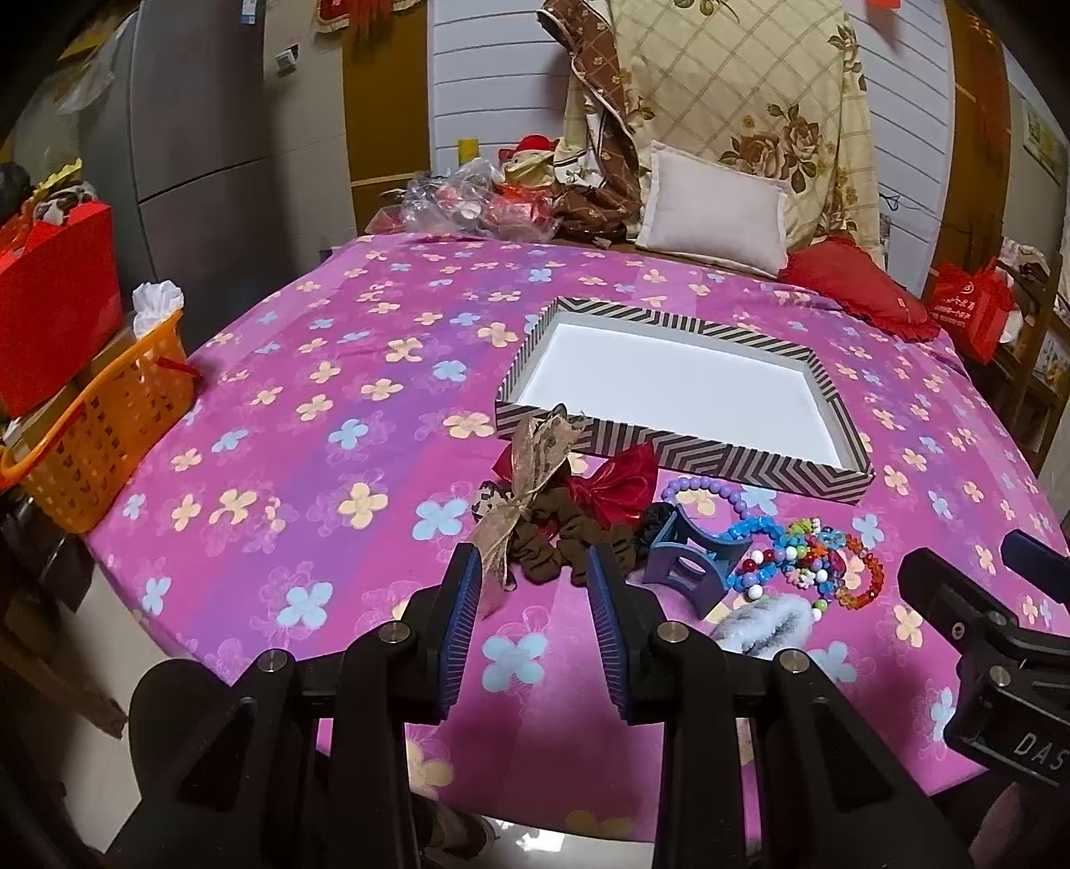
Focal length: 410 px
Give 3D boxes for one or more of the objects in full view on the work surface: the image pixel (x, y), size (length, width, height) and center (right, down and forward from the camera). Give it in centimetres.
blue hair claw clip: [698, 564]; [4.7, 3.3, 6.2]; [8.7, 7.5, 21.2] cm

